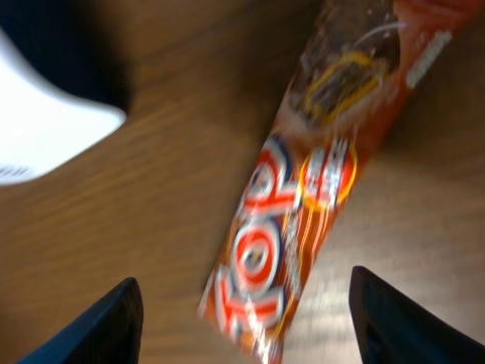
What distance along the pointing axis separates the jaws from the long orange-brown snack bar? Roughly is fine. Don't use digits.
Answer: two inches
For alignment with the long orange-brown snack bar, how should the TCP move across and up or down in its own frame? Roughly is fine. Don't use digits.
Answer: right by two inches; up by three inches
